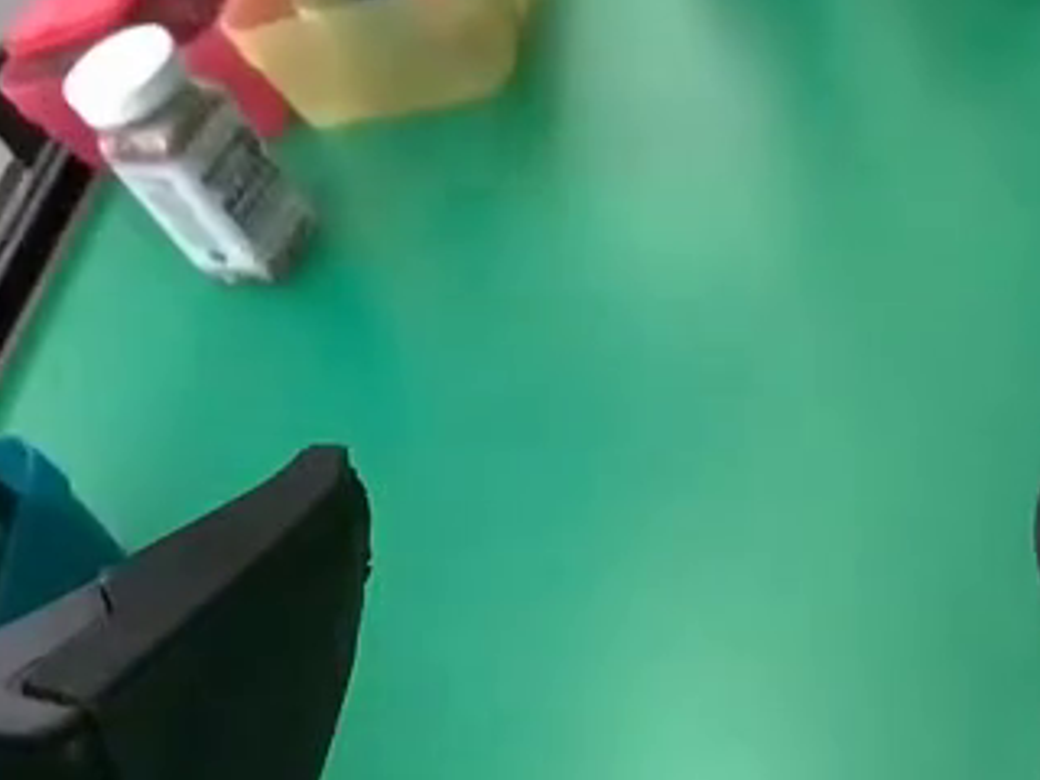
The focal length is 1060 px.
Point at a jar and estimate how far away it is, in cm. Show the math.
Pixel: (186, 157)
Endpoints: (94, 45), (284, 267)
Span in the image = sqrt((284 - 94)**2 + (267 - 45)**2) = 292 px
Physical span ~ 11.3 cm
Depth = focal length * physical span / span in the image = 1060 * 11.3 / 292 = 41.0 cm
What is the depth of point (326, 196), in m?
0.488
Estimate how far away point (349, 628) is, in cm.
9.7
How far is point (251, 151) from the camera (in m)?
0.433
